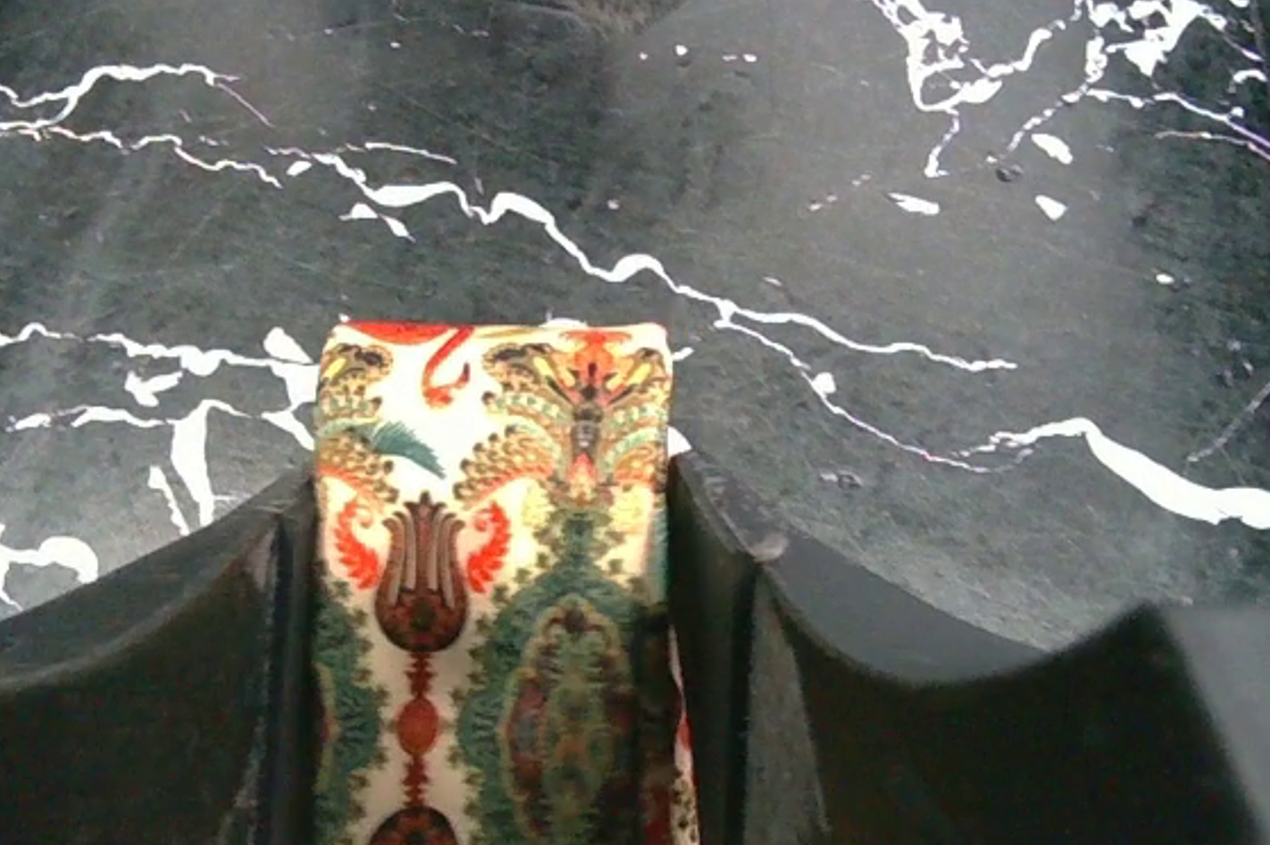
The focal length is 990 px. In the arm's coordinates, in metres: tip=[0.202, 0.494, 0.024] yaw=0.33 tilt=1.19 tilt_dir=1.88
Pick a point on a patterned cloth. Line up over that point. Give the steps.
Patterned cloth: at (505, 739)
Where the gripper would land: (506, 469)
Error right in the picture ~ 0.000 m
Error up in the picture ~ -0.037 m
Picture right, in the arm's axes = (cos(yaw), sin(yaw)) = (cos(0.33), sin(0.33)) = (0.946, 0.324)
Picture up, in the arm's axes = (-sin(yaw), cos(yaw)) = (-0.324, 0.946)
Move = error right * picture right + error up * picture up = 0.000 * (0.946, 0.324) + (-0.037) * (-0.324, 0.946) = (0.012, -0.035) m
New position = tip + move = (0.202, 0.494) + (0.012, -0.035) = (0.214, 0.459) m
Distance to move = sqrt(0.012**2 + (-0.035)**2) = 0.037 m
Already lined up (within 0.02 m)? 0.037 >= 0.02, so no
